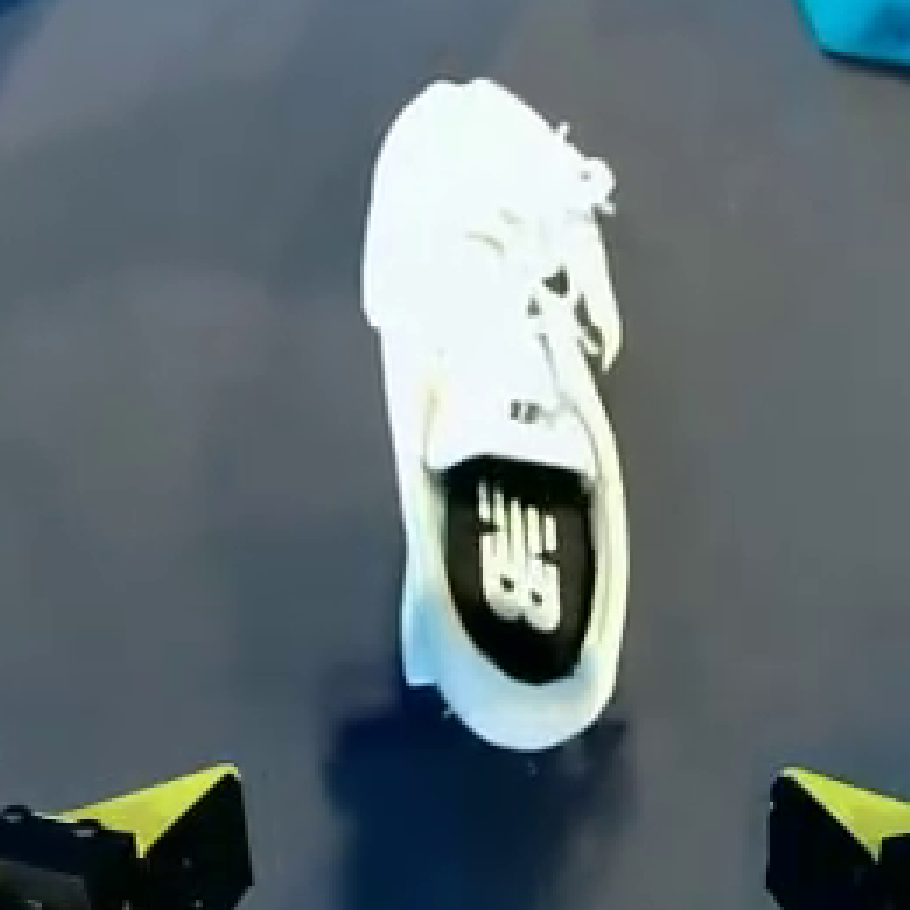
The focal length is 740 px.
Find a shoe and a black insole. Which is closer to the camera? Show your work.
Shoe: at (488, 299), depth ≈ 25.1 cm
Black insole: at (519, 526), depth ≈ 29.4 cm
Compare the depths: 25.1 < 29.4
Answer: shoe
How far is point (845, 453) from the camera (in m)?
0.34
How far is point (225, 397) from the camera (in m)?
0.33
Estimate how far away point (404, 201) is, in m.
0.28
